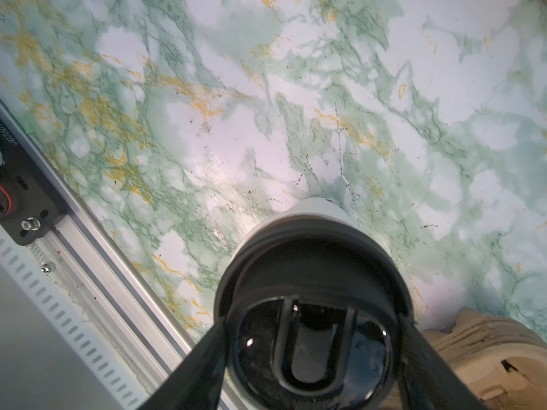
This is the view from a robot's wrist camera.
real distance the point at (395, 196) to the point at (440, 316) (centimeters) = 12.5
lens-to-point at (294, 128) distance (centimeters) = 20.9
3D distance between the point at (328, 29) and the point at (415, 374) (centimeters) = 22.4
